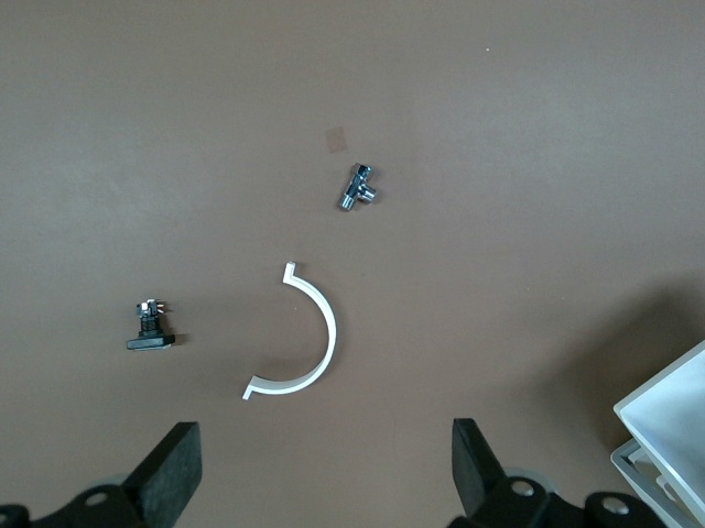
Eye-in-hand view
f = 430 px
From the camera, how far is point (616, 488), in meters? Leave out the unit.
0.591
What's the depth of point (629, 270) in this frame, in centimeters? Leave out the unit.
54.7
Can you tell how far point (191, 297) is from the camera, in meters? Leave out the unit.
0.571
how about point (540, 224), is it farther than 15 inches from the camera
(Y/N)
Y
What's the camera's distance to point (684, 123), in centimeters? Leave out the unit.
52.0
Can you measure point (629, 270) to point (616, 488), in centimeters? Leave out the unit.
31.0
